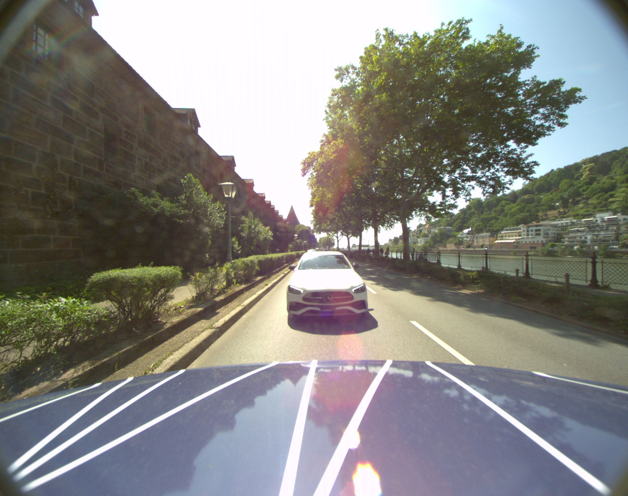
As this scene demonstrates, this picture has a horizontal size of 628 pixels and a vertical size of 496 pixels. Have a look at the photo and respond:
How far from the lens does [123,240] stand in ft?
26.9

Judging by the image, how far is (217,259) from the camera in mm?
17781

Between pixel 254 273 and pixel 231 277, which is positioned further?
pixel 254 273

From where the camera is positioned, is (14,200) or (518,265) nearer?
(14,200)

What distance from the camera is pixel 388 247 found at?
33.2m

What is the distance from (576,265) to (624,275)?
1.37 meters

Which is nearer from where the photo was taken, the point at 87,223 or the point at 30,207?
the point at 30,207

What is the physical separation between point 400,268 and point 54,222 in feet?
53.6

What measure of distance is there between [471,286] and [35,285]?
512 inches

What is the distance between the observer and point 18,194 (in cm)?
576

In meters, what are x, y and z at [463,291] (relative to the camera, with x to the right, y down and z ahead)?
(5.74, 1.59, 8.56)

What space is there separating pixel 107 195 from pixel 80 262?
2.58m

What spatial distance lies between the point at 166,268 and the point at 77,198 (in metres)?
3.58

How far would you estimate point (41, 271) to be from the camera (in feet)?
20.6

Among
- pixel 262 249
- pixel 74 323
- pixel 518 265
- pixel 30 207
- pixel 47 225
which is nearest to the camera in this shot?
pixel 74 323

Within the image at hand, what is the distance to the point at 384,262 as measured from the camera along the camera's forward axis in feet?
63.2

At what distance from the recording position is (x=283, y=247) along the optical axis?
39612 millimetres

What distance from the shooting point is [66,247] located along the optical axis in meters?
6.91

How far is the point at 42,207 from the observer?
6.27m

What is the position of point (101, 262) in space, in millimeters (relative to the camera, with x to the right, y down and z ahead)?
(-7602, 413, 7837)

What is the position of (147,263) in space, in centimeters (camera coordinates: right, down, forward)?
(-637, 51, 836)

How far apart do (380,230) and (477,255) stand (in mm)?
43661

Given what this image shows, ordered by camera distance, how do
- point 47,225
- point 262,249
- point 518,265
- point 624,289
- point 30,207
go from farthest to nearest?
1. point 262,249
2. point 518,265
3. point 624,289
4. point 47,225
5. point 30,207
